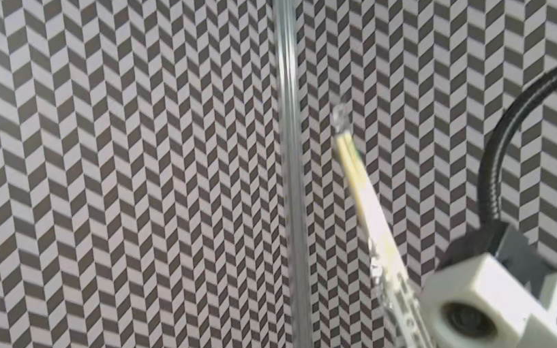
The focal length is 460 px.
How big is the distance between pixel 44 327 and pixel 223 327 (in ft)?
1.039

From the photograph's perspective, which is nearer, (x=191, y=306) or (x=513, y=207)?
(x=513, y=207)

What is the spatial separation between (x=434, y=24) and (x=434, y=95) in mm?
93

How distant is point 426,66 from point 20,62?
0.554 meters

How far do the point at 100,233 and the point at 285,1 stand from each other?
0.497 metres

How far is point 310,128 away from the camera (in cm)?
83.8

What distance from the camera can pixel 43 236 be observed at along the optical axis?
22.14 inches

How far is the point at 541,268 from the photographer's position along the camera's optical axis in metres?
0.200

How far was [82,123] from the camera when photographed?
1.964ft

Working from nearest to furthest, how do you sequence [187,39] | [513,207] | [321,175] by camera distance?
[513,207], [187,39], [321,175]

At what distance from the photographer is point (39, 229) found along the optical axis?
55.9 centimetres

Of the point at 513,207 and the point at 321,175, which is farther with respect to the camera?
the point at 321,175

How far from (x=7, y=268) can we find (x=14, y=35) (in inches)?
10.57

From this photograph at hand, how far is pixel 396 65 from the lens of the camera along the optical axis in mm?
737

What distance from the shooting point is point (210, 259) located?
2.510ft

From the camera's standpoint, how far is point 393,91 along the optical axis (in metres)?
0.742

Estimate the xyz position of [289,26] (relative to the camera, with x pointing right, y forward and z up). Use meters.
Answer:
(0.017, 0.842, 0.240)

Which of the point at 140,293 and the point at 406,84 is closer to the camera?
the point at 140,293

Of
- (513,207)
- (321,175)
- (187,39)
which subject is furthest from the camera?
(321,175)

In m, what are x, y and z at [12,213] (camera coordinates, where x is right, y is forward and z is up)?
(-0.330, 0.534, -0.048)

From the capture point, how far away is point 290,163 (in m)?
0.872

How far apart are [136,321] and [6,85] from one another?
0.358 metres

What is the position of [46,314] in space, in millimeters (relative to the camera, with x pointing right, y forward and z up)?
(-308, 566, -177)
